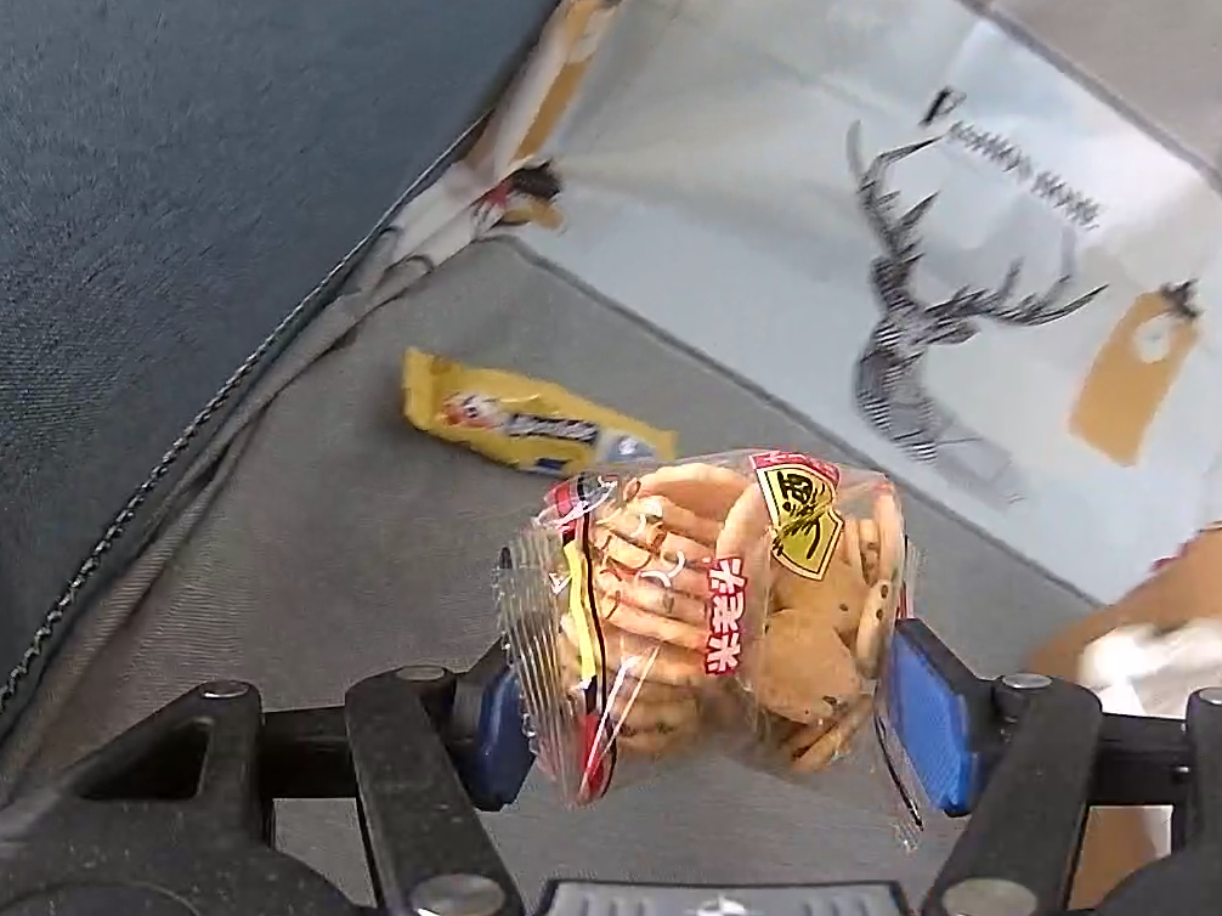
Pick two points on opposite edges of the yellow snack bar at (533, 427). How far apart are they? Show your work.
Physical size ~ 3.4 cm
Edges: (521, 470), (547, 382)
Size in pixels = sqrt((547 - 521)**2 + (470 - 382)**2) = 92 px
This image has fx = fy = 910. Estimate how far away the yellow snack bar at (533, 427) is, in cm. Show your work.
Distance = focal length * physical size / size in pixels = 910 * 3.4 / 92 = 33.6 cm
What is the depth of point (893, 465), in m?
0.462
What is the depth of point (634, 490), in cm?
14.1
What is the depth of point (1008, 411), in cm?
54.4
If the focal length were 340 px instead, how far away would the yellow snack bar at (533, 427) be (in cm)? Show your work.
Distance = focal length * physical size / size in pixels = 340 * 3.4 / 92 = 12.6 cm
